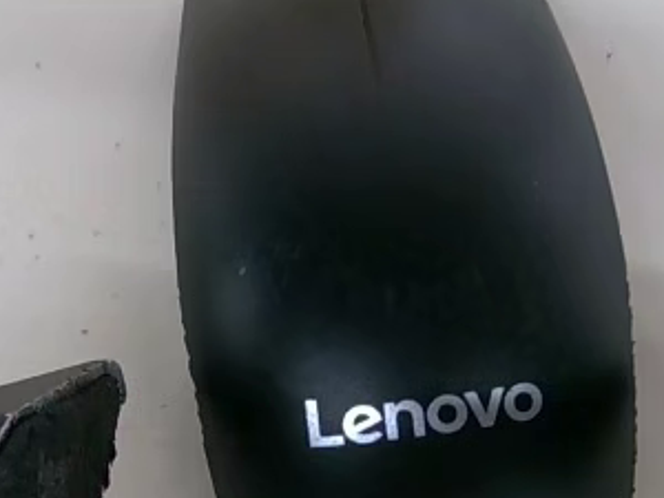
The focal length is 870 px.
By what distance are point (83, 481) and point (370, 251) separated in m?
0.041

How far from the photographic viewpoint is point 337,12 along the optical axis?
120mm

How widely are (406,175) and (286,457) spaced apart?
0.118 feet

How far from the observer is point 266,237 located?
10.4 centimetres

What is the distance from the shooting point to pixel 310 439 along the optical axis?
0.094 meters

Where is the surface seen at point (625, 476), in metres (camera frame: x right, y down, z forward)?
(0.033, 0.026, 0.096)

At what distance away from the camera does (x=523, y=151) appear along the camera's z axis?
10.8 centimetres

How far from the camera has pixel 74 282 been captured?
0.124 metres

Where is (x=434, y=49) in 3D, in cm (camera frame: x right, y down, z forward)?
(1.3, -2.6, 11.6)

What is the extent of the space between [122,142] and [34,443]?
69 mm

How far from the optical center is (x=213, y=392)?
3.95 inches

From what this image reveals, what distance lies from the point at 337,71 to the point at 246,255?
28 mm

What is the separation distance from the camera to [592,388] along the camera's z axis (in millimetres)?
93

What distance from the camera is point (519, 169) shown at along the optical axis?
10.6cm

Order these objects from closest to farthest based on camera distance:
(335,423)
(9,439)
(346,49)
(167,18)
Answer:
(9,439)
(335,423)
(346,49)
(167,18)

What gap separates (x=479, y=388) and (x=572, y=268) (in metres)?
0.018

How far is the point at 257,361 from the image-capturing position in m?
0.098

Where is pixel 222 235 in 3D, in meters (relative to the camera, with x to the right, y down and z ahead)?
(-0.013, -0.001, 0.106)

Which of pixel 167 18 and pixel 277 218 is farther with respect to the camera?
pixel 167 18

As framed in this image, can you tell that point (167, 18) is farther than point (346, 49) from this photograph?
Yes

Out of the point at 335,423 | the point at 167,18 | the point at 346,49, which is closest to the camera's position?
the point at 335,423

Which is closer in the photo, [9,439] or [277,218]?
[9,439]
